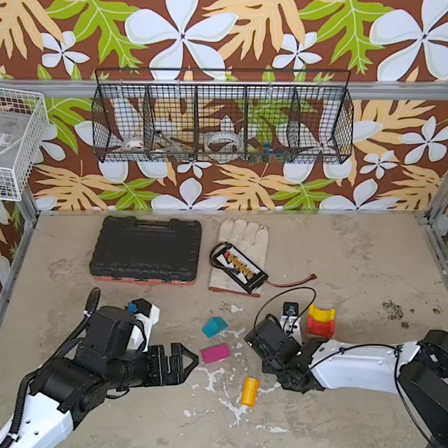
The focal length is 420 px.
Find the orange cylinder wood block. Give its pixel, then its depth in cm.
(248, 394), 88.2 cm
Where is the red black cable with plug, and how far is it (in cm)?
(313, 276), 108.4 cm
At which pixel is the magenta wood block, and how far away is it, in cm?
(220, 352), 96.2 cm
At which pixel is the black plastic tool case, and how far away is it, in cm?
(126, 248), 109.4 cm
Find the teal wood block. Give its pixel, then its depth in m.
(211, 328), 0.977 m
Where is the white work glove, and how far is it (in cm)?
(250, 238), 115.3 cm
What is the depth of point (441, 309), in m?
1.03
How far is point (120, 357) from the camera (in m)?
0.63
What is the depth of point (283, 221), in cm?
121.0
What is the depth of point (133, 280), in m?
1.04
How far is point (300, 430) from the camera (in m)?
0.85
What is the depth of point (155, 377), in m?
0.68
